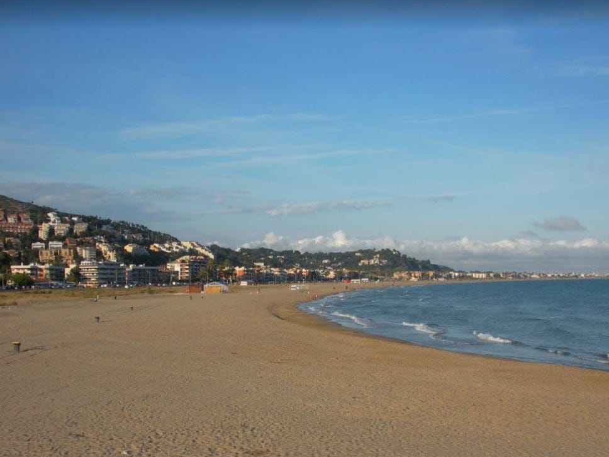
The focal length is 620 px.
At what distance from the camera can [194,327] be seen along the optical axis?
26553 millimetres

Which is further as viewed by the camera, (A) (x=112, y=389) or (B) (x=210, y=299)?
(B) (x=210, y=299)

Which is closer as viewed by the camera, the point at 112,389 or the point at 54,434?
the point at 54,434

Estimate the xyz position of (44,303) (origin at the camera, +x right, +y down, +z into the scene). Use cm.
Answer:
(-2054, 595, 4924)

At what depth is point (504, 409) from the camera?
411 inches

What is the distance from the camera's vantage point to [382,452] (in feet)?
25.0

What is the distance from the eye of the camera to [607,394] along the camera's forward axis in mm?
12175

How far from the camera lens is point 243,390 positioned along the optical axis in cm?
1142

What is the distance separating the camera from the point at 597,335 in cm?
2628

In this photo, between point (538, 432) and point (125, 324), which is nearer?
point (538, 432)

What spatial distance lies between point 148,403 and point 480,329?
874 inches

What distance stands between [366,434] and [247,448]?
69.0 inches

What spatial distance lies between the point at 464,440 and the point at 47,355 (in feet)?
37.8

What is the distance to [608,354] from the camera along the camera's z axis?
782 inches

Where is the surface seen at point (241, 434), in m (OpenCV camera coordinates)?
(-0.85, 2.76, 8.34)

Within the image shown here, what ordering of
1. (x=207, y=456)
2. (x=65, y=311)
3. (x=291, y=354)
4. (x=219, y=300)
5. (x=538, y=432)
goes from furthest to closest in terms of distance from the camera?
1. (x=219, y=300)
2. (x=65, y=311)
3. (x=291, y=354)
4. (x=538, y=432)
5. (x=207, y=456)

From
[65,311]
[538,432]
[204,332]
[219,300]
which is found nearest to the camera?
[538,432]

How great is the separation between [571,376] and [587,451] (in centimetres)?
729

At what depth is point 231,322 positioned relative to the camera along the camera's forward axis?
3000cm

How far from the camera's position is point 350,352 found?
1844 centimetres

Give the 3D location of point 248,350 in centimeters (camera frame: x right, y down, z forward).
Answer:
(-161, 351, 1783)

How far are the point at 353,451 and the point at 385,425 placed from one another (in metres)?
1.49

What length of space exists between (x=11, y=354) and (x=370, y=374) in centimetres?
914
